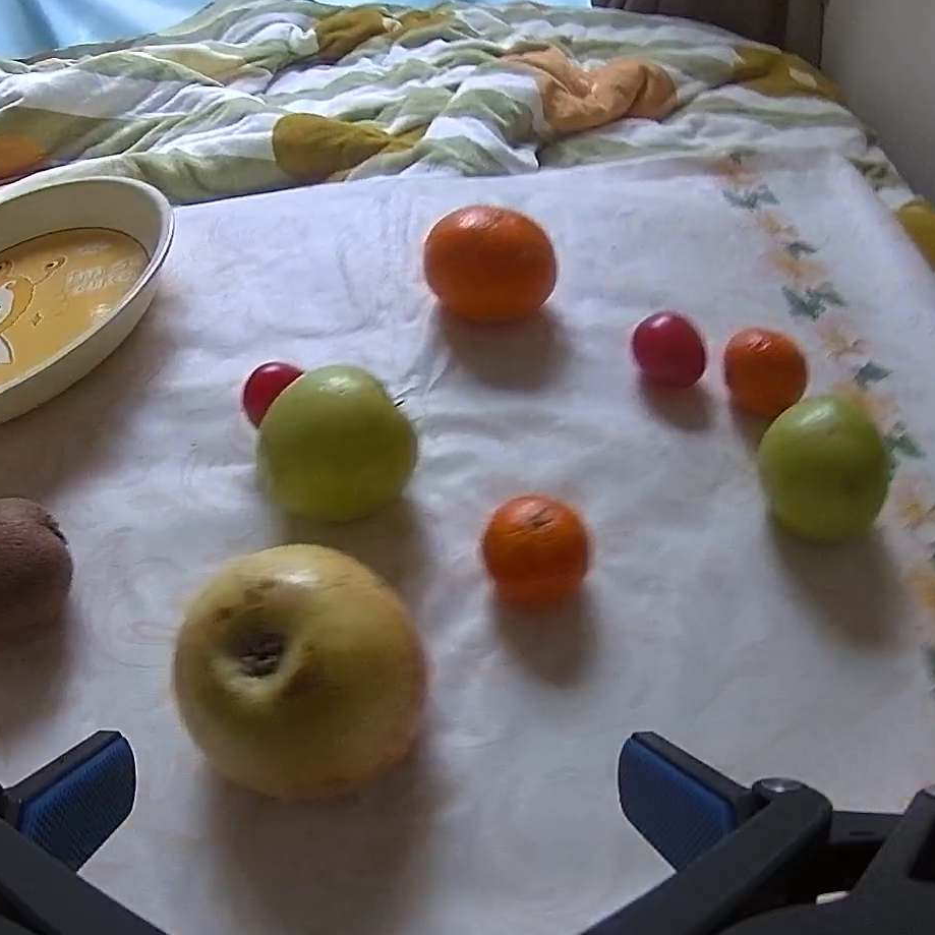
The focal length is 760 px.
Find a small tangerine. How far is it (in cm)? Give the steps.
Location: (535, 550)
Opposite edges: (535, 494), (535, 609)
Size in pixels = 609 - 494 = 115 px
True size ≈ 3.6 cm
Depth = focal length · true size / size in pixels = 760 · 3.6 / 115 = 23.8 cm
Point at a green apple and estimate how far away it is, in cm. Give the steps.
Location: (337, 441)
Opposite edges: (287, 386), (378, 509)
Size in pixels = √((378 - 287)² + (509 - 386)²) = 153 px
True size ≈ 5.0 cm
Depth = focal length · true size / size in pixels = 760 · 5.0 / 153 = 24.8 cm
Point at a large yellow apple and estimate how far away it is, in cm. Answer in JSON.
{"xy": [298, 669], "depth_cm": 17.8}
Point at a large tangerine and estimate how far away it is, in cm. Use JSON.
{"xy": [489, 263], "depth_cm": 29.0}
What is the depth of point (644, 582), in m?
0.242
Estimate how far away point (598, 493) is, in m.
0.263
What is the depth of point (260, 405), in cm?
27.4
